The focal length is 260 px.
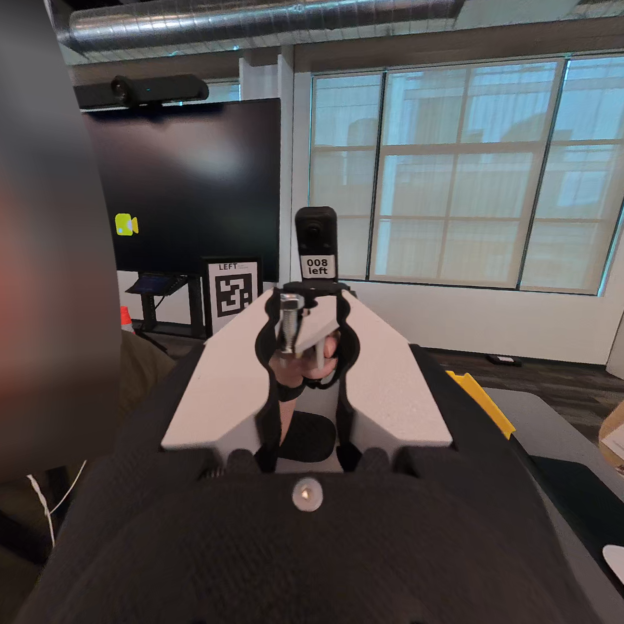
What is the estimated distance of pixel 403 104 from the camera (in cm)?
258.1

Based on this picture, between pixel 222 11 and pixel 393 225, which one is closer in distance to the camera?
pixel 222 11

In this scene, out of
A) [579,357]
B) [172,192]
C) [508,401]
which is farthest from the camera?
[579,357]

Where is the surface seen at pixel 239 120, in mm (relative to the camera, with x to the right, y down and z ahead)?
(-394, -1035, 1414)

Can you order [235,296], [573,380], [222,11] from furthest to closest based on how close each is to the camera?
[573,380] → [222,11] → [235,296]

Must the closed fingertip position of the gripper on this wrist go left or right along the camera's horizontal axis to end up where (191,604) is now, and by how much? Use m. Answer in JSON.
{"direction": "left", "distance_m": 0.016}

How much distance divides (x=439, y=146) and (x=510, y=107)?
25.75 inches

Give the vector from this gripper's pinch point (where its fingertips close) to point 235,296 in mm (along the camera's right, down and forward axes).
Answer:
(-287, -44, 834)

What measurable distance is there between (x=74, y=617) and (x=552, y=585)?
7.3cm

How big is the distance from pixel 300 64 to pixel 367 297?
2.42 m

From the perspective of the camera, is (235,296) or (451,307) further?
(451,307)

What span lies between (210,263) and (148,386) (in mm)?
575

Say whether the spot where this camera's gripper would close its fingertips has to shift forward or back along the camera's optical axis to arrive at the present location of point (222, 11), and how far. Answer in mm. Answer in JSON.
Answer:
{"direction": "forward", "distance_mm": 1800}

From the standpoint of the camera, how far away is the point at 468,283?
285.9 cm

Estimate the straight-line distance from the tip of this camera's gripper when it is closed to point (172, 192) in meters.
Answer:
1.79

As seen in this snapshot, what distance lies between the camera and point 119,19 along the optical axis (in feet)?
6.79

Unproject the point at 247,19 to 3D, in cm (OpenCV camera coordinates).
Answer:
(-48.2, -218.7, 195.4)

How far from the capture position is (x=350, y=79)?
8.557ft

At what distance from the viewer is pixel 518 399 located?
28.48 inches

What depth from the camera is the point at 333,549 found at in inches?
1.71

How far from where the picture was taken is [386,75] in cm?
254.5

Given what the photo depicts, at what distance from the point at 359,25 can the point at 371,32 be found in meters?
0.11

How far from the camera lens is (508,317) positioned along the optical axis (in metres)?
2.78

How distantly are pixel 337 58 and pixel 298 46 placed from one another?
15.35 inches

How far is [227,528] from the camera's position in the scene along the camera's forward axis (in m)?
0.05

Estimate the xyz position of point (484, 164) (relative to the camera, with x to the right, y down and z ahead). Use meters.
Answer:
(1.698, -1.451, 2.584)

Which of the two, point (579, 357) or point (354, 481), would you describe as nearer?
point (354, 481)
